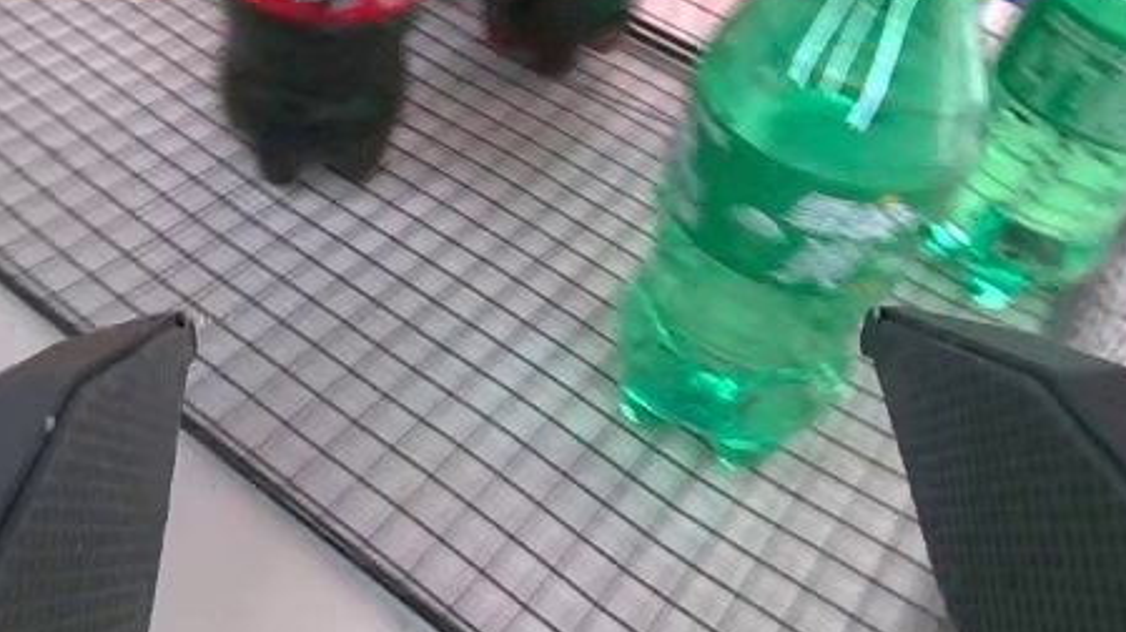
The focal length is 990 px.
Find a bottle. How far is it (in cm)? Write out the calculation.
Position in the image: (796, 194)
Edges: (703, 59), (956, 186)
Size in the image = √((956 − 703)² + (186 − 59)²) = 283 px
Physical size ≈ 5.6 cm
Depth = focal length × physical size ÷ size in the image = 990 × 5.6 ÷ 283 = 19.6 cm
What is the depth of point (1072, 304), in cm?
33.7
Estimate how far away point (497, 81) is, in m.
0.382
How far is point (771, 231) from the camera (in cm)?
20.2
